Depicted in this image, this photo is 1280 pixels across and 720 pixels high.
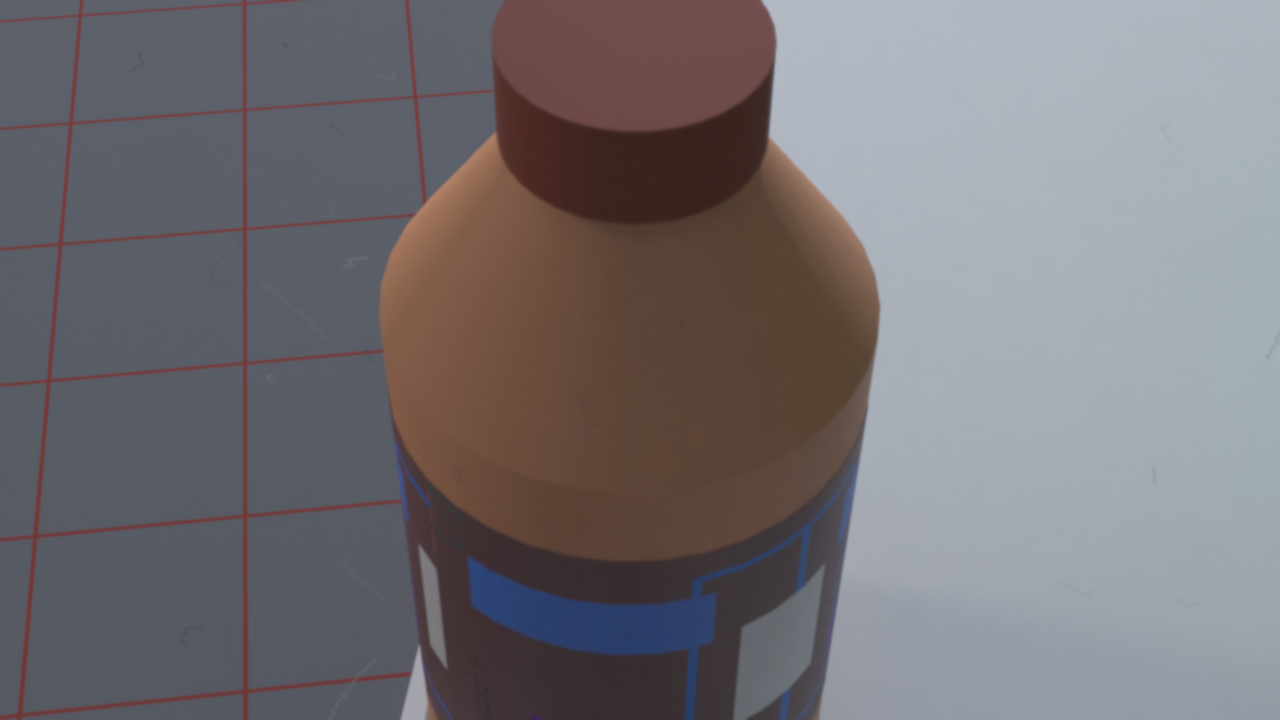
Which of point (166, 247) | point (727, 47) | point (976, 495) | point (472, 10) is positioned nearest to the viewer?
point (727, 47)

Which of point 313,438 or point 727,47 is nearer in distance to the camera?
point 727,47

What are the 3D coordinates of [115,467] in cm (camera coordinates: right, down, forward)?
(-8.9, 1.8, 33.3)

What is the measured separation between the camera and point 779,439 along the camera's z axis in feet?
0.72

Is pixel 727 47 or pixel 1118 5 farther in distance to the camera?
pixel 1118 5

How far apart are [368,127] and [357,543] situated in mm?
103

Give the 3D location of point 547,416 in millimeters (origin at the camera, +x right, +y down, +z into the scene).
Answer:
(-10, 6, 215)

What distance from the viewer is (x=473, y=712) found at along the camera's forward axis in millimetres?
265

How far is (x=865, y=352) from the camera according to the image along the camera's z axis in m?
0.23

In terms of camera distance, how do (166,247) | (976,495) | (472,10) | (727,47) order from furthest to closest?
(472,10), (166,247), (976,495), (727,47)

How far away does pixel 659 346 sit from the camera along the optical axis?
21.2 centimetres

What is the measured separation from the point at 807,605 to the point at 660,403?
1.97 inches

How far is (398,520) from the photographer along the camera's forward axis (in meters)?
0.33

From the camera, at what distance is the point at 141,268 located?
0.36 meters

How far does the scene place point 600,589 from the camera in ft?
0.75

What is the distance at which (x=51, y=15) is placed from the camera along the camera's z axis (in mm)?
413

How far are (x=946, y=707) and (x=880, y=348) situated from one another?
74 millimetres

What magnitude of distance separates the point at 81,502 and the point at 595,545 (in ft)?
0.45

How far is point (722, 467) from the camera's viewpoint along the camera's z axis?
217 millimetres

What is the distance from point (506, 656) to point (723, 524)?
40 millimetres

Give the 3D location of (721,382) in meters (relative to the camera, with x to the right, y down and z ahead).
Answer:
(0.009, 0.002, 0.214)
